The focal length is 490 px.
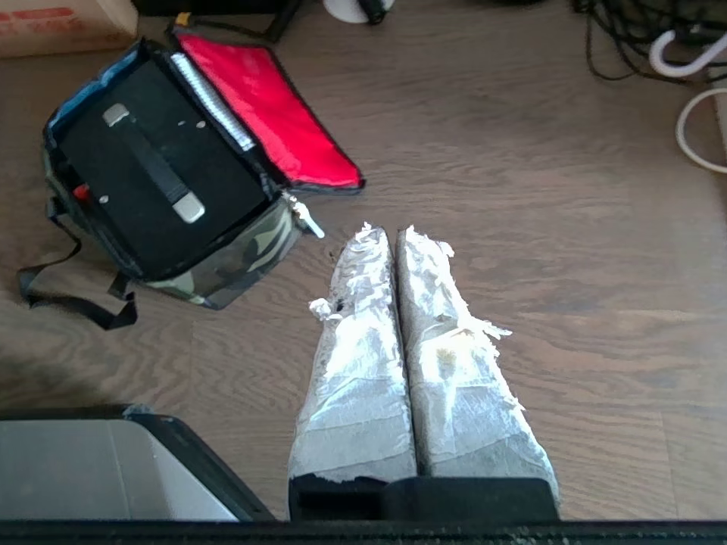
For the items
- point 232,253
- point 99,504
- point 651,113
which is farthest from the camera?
point 651,113

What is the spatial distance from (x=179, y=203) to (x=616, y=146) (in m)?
0.60

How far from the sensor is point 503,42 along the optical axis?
761 mm

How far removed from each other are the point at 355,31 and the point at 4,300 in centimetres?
68.0

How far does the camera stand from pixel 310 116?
2.418ft

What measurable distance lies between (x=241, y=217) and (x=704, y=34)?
28.15 inches

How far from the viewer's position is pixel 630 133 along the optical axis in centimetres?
71.2

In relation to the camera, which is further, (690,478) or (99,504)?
(690,478)

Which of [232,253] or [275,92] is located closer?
[232,253]

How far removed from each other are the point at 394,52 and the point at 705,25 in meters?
0.45

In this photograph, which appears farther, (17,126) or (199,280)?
(17,126)

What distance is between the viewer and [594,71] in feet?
2.43

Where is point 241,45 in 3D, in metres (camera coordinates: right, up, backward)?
(-0.191, 0.350, -0.746)

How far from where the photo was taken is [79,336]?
0.68 meters

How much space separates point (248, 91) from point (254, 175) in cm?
15.6

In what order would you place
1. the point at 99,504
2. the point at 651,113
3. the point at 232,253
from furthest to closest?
the point at 651,113 → the point at 232,253 → the point at 99,504

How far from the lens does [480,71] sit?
0.75 metres

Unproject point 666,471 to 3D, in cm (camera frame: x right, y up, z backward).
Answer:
(37.2, -24.6, -60.4)

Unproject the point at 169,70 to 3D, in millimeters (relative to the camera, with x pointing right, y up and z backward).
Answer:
(-249, 258, -613)

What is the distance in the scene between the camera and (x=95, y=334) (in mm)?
681

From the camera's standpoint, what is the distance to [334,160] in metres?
0.69

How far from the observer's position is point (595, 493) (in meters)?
0.60

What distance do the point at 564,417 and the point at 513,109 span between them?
1.453 feet
